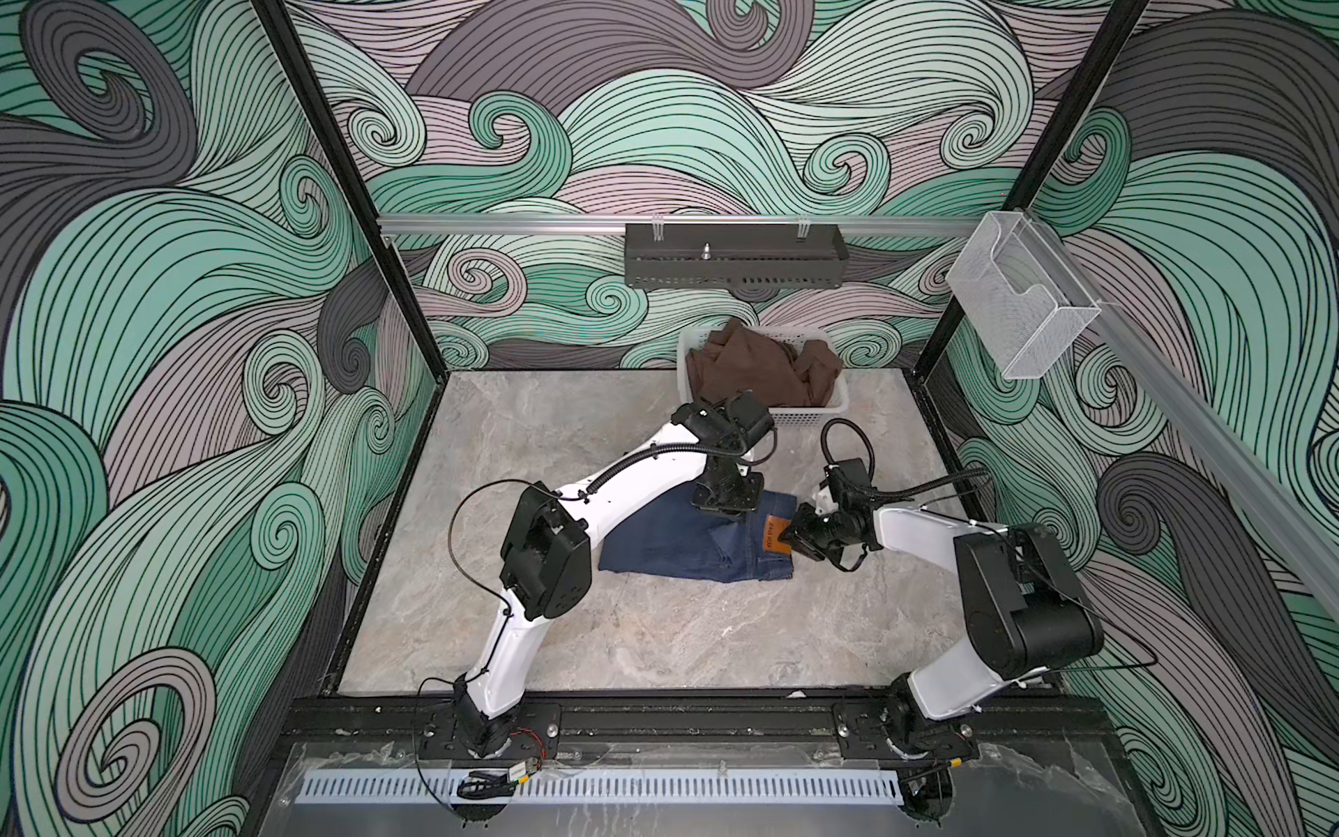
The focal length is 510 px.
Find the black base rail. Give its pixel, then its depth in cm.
(566, 727), 75.5 cm
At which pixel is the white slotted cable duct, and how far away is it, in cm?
(836, 787), 71.1 cm
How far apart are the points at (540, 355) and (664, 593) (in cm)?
65.9
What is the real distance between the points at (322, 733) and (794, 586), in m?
0.774
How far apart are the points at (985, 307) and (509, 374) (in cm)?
104.1
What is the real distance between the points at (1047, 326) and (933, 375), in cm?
51.8
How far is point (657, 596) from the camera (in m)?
0.889
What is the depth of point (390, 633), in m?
0.842
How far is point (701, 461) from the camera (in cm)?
60.4
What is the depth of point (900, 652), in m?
0.831
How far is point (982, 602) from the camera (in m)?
0.480
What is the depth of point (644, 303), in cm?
115.4
